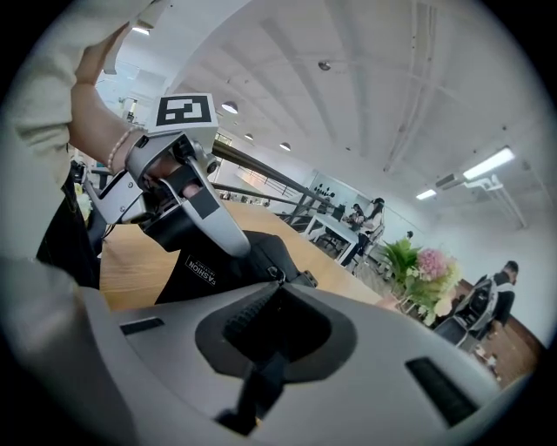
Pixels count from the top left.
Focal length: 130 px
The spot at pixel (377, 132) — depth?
About 293 centimetres

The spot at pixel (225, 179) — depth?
About 656 centimetres

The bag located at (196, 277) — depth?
About 11 centimetres

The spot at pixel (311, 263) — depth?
About 51 centimetres

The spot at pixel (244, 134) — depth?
About 617 centimetres

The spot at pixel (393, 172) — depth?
About 394 centimetres

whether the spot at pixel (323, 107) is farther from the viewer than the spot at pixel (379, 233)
Yep

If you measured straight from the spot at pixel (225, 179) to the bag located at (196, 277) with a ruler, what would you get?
About 739 centimetres

